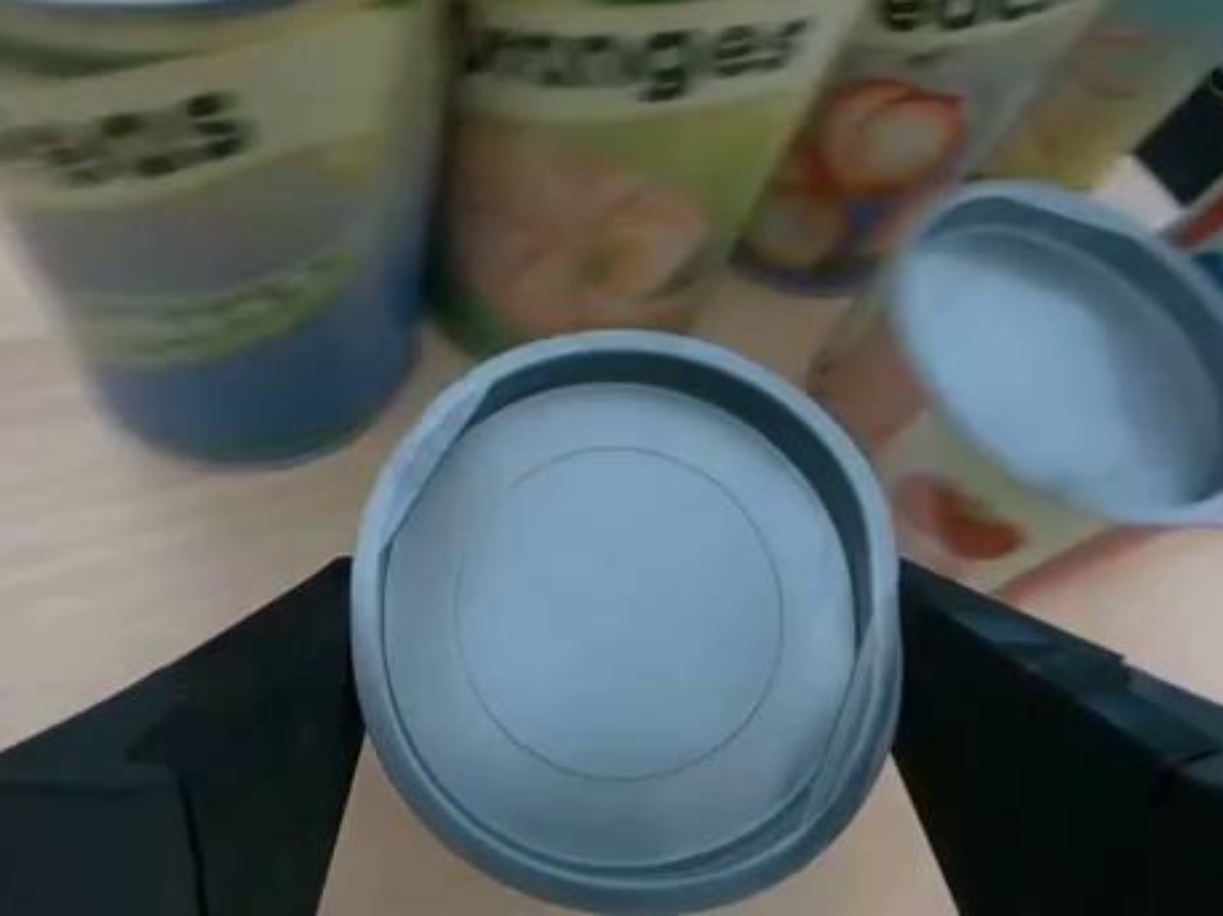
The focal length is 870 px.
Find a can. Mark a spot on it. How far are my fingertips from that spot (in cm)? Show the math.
Where the fingertips would meet: at (626, 589), depth: about 10.9 cm
Can: at (631, 564), depth: about 10.4 cm
Forward = object depth - fingertip depth = 10.4 - 10.9 = -0.5 cm
Right of the fingertips: about 0.0 cm
Down from the fingertips: about -0.4 cm
Total distance = sqrt(forward^2 + right^2 + down^2) = sqrt((-0.5)^2 + 0.0^2 + (-0.4)^2) = 0.6 cm
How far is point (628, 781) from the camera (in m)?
0.094
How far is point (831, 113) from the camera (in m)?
0.163
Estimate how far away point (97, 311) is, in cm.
12.6
